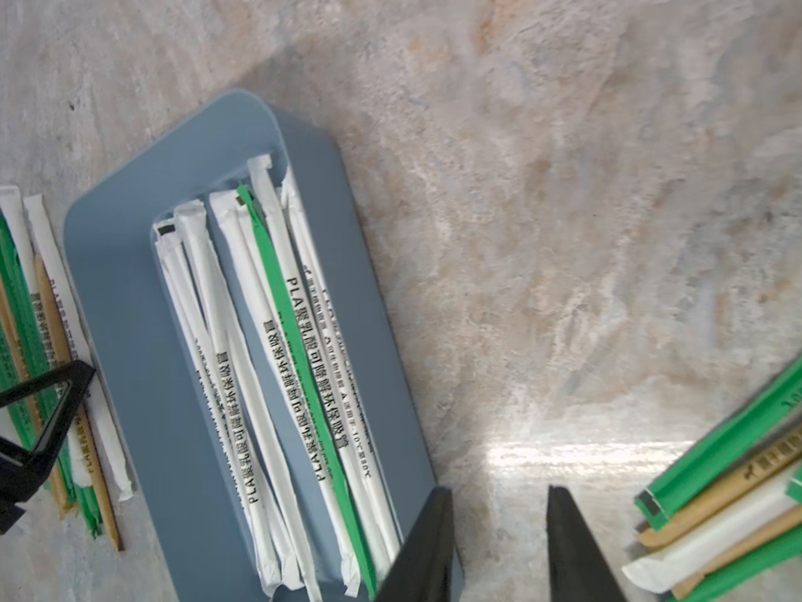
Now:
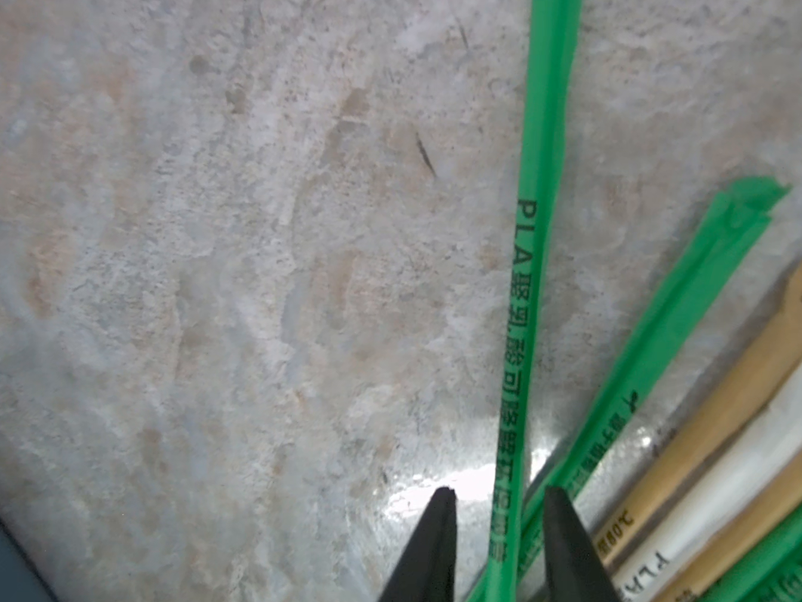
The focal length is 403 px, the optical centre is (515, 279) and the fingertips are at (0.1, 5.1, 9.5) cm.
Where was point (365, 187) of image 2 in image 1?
out of view
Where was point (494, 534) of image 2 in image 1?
out of view
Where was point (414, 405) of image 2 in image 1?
out of view
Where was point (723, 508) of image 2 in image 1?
out of view
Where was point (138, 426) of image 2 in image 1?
[532, 156]
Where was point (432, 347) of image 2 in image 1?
out of view
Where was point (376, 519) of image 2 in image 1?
[743, 257]
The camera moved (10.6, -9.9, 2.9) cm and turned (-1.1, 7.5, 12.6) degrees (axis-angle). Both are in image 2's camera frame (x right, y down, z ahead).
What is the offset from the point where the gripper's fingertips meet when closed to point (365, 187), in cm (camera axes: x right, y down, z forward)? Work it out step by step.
Same point in image 1: out of view, so can't triangulate
Estimated depth ~ 10.7 cm
Right of the camera = (x - centre x) * depth / focal length = (365 - 515) * 10.7 / 403 = -4.0 cm
Down from the camera = (y - centre y) * depth / focal length = (187 - 279) * 10.7 / 403 = -2.4 cm
Offset = (right, down, depth) - fingertips = (-4.0, -2.4, 10.7) - (0.1, 5.1, 9.5) = (-4.1, -7.5, 1.2) cm
Would closing now pinch that exact spot? no
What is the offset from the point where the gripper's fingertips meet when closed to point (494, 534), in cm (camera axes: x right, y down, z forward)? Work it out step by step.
Same point in image 1: out of view, so can't triangulate
Estimated depth ~ 11.2 cm
Right of the camera ~ -0.6 cm
Down from the camera ~ 6.6 cm
Offset = (right, down, depth) - fingertips = (-0.6, 6.6, 11.2) - (0.1, 5.1, 9.5) = (-0.7, 1.5, 1.7) cm
Would closing now pinch that exact spot? no
